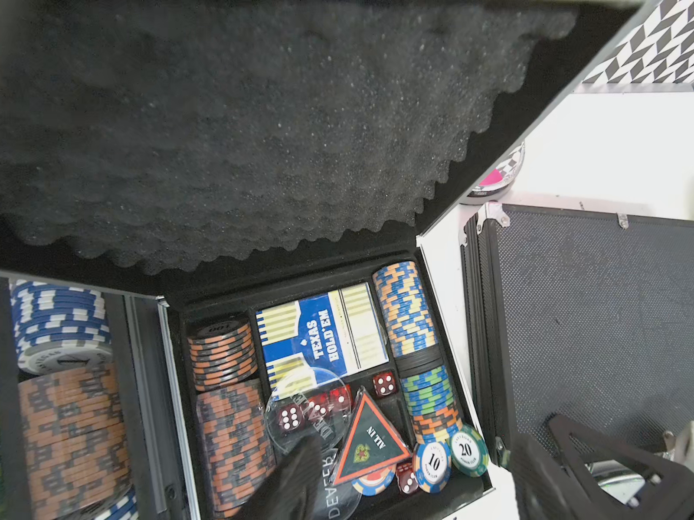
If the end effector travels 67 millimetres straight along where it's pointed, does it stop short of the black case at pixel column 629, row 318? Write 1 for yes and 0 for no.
1
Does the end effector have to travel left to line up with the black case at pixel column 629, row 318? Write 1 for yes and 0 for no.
0
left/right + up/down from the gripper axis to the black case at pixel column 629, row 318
223 millimetres to the right, then 73 millimetres down
